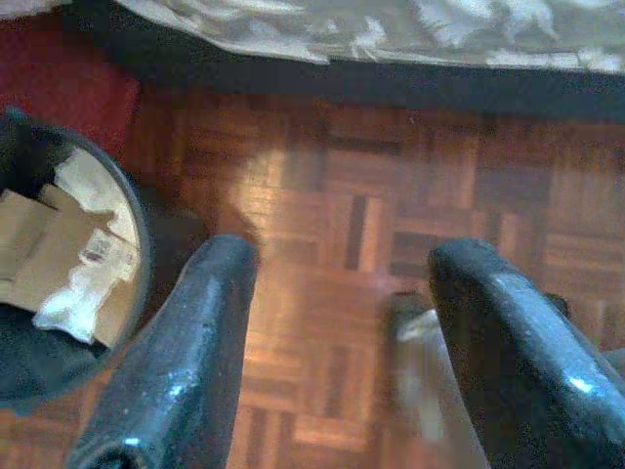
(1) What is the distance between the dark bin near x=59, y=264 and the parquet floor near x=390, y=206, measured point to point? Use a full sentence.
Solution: Taking depth into account, the dark bin near x=59, y=264 and the parquet floor near x=390, y=206 are 49.4 cm apart.
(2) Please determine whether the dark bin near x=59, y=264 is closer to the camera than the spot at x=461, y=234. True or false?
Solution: true
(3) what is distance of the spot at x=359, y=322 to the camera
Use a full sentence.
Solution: The depth at the spot at x=359, y=322 is 65.2 cm.
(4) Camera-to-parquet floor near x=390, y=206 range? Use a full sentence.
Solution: The estimated depth of the parquet floor near x=390, y=206 from the camera is 65.9 cm.
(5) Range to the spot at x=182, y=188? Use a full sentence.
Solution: The spot at x=182, y=188 has a depth from the camera of 67.9 cm.
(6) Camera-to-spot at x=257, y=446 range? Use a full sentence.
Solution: The range from the camera to the spot at x=257, y=446 is 66.0 cm.
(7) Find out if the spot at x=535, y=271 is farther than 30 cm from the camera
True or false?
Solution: true
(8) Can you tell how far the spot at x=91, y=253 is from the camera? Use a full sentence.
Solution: The distance between the lens and the spot at x=91, y=253 is 53.3 cm.
